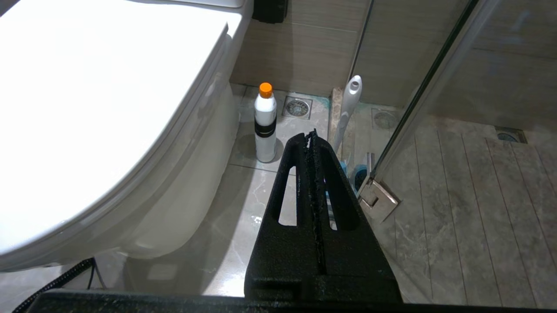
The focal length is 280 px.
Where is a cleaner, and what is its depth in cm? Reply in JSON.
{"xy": [265, 124], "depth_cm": 74.4}
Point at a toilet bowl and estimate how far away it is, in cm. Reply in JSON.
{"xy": [183, 187], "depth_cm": 66.2}
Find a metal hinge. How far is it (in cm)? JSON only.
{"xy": [377, 198], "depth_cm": 50.3}
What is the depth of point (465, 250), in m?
0.742
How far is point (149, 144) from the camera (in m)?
0.377
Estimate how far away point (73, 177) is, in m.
0.341
